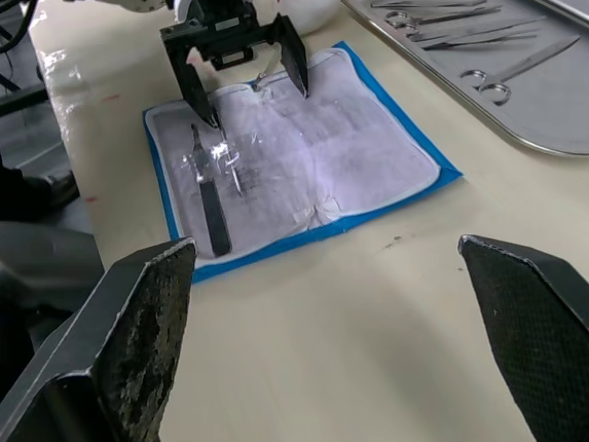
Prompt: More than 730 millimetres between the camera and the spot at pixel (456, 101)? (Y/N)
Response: N.

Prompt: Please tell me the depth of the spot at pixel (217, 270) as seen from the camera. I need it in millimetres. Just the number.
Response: 232

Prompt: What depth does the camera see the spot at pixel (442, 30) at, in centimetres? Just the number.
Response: 37.6

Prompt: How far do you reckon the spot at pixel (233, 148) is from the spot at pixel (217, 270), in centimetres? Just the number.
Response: 9.9

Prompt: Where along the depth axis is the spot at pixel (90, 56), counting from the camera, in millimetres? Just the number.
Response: 384

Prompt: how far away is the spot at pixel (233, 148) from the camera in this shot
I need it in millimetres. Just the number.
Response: 288

